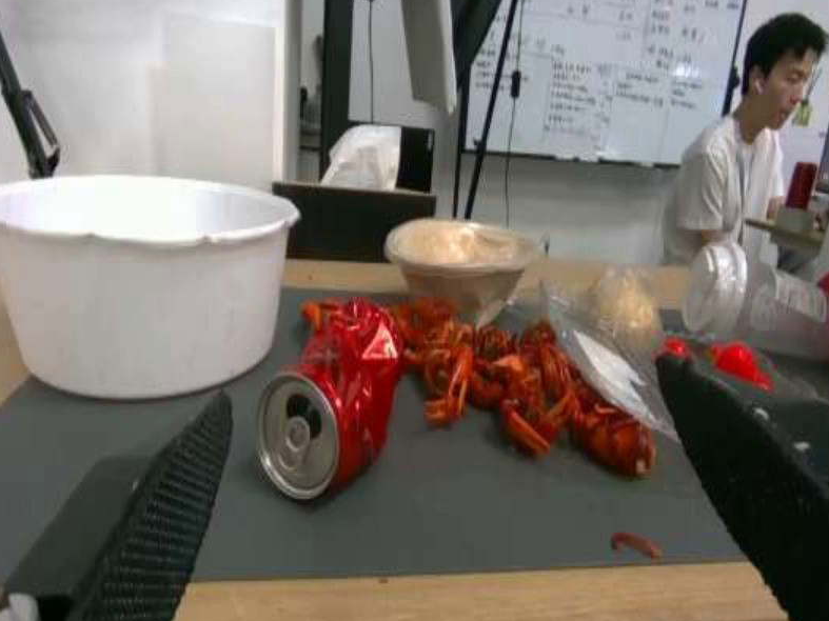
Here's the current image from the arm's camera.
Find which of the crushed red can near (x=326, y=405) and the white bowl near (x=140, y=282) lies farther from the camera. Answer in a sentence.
Of the crushed red can near (x=326, y=405) and the white bowl near (x=140, y=282), the more remote from the camera is the white bowl.

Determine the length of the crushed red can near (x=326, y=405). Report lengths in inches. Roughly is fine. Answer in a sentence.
The longest side of the crushed red can near (x=326, y=405) is approximately 5 in.

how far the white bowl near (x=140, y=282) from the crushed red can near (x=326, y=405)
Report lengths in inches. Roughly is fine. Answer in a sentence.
distance from the white bowl near (x=140, y=282) to the crushed red can near (x=326, y=405) is roughly 6 in

